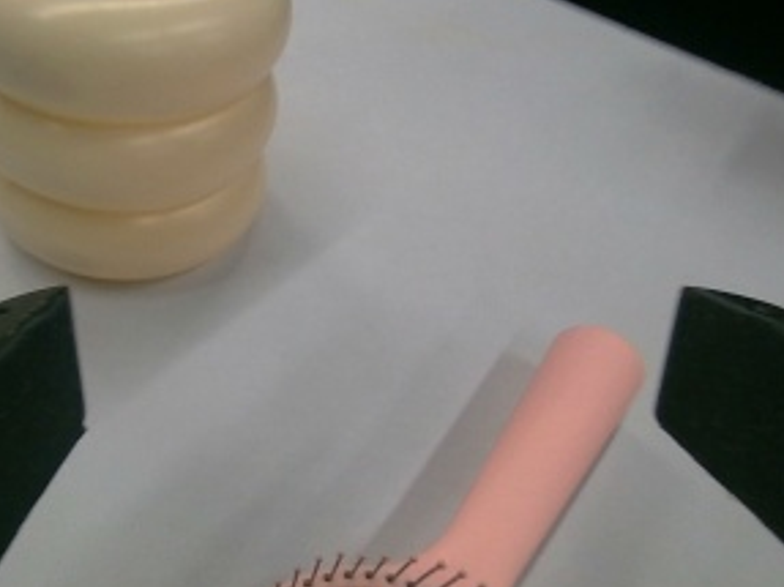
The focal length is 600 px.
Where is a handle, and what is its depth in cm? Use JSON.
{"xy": [585, 383], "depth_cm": 18.4}
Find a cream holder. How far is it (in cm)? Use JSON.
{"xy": [116, 96], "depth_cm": 15.3}
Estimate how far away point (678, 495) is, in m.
0.197
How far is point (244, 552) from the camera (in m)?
0.163
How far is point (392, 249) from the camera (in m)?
0.251
